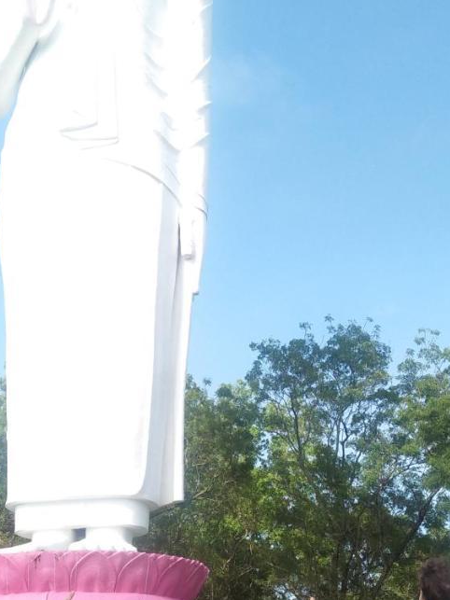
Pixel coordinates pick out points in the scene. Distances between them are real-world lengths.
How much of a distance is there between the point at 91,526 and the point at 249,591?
33.6ft

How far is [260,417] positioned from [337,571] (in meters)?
3.17

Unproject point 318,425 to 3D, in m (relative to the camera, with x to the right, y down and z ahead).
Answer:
(1.76, 2.35, 19.75)

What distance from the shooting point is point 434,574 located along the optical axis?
2857 millimetres

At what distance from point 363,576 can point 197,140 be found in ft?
33.6

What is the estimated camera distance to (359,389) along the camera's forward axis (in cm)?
1956

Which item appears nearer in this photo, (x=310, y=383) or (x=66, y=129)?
(x=66, y=129)

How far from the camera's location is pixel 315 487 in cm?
1920

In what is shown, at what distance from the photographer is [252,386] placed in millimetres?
19955

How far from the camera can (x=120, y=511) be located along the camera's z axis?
10.7 m

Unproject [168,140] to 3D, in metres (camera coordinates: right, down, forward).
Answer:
(-0.65, -1.81, 12.14)

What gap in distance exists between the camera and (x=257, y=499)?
20.2 meters

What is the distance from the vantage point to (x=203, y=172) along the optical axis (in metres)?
12.1

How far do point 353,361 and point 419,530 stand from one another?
3.42 metres

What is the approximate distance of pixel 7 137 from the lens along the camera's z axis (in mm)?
12304

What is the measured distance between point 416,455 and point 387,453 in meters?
0.52

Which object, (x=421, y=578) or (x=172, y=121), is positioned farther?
(x=172, y=121)

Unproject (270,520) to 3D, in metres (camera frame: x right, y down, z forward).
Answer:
(0.86, 4.16, 19.71)

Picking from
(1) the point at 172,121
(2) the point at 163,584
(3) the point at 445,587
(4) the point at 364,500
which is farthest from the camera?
(4) the point at 364,500

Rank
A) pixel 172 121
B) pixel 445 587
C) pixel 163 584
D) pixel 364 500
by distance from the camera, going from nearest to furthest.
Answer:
1. pixel 445 587
2. pixel 163 584
3. pixel 172 121
4. pixel 364 500

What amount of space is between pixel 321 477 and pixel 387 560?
75.5 inches

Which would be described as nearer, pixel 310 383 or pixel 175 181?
pixel 175 181

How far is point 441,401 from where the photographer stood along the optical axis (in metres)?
18.6
